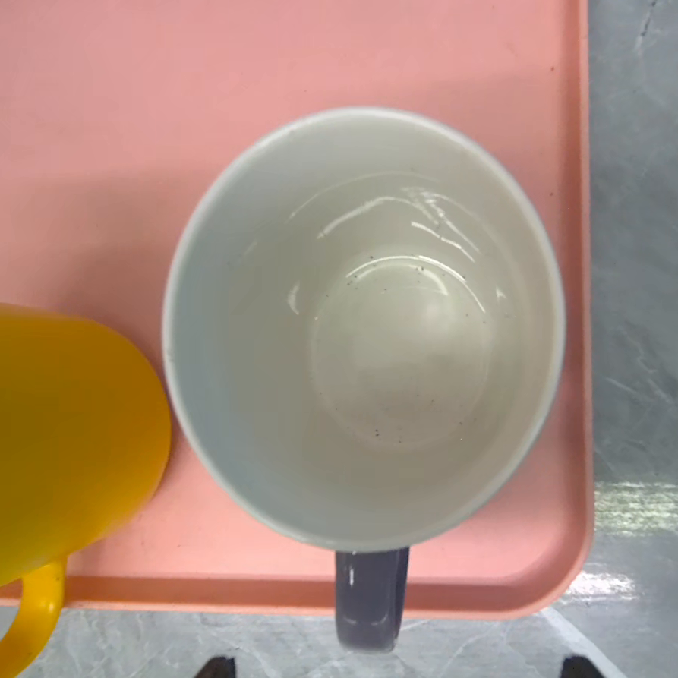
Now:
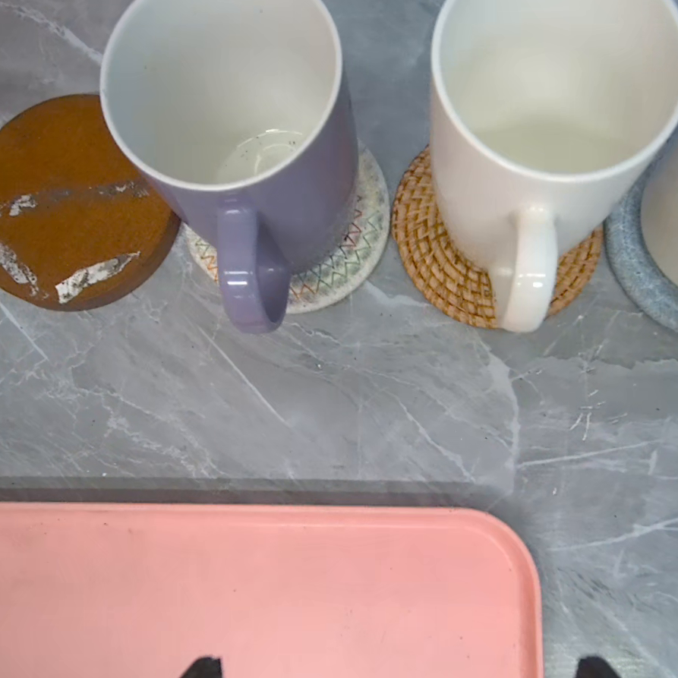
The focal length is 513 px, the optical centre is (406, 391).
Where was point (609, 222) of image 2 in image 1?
out of view
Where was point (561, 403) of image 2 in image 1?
out of view
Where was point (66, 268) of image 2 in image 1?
out of view
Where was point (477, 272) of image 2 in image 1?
out of view
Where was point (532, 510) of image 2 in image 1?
out of view
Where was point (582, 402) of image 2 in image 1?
out of view
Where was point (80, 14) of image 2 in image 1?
out of view
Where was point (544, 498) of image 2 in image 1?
out of view
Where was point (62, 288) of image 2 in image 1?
out of view
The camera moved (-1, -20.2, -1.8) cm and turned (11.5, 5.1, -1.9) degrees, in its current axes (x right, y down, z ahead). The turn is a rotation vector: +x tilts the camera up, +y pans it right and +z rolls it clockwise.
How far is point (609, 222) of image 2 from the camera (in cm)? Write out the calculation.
Match in image 1: out of view, so can't triangulate
Depth: about 26.1 cm
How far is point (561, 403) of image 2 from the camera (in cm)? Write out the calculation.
Match in image 1: out of view, so can't triangulate
Depth: about 25.1 cm
